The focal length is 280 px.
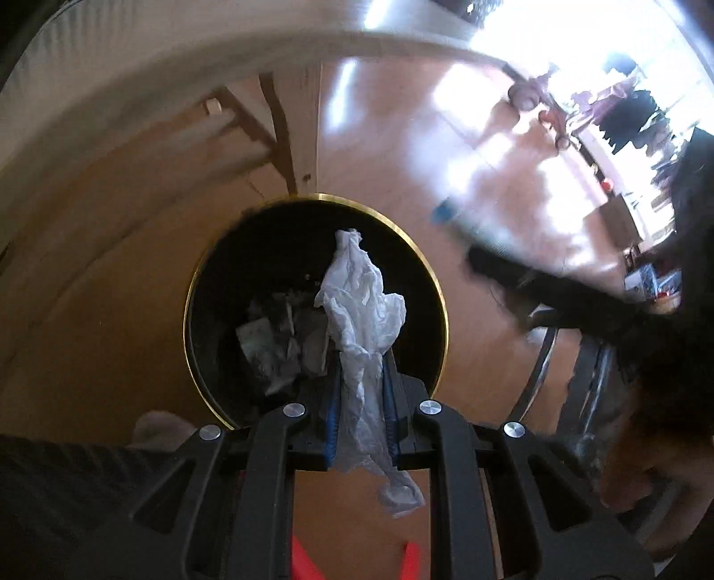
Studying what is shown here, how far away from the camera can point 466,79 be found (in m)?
1.30

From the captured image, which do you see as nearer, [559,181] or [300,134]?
[300,134]

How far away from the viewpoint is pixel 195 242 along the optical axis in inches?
17.79

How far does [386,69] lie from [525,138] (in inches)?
38.71

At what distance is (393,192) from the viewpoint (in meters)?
0.69

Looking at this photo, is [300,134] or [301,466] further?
[300,134]

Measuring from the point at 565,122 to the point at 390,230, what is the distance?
2238 millimetres

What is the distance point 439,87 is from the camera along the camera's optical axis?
3.476 ft

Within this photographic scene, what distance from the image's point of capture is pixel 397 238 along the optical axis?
29.9 cm

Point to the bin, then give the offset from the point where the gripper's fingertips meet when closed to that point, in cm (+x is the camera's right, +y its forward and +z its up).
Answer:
(435, 286), offset (8.4, 15.9, 3.8)

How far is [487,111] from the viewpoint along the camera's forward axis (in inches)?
46.86

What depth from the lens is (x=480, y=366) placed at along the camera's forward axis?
62.9cm

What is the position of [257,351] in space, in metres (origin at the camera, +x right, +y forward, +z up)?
(-0.144, 0.366, -0.089)

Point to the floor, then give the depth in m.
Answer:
(379, 134), 0.750 m

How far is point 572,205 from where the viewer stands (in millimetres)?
1284

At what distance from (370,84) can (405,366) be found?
1030mm

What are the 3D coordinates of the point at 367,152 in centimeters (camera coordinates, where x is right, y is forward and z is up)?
(2.8, 70.2, 38.2)

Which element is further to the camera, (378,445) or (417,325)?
(417,325)
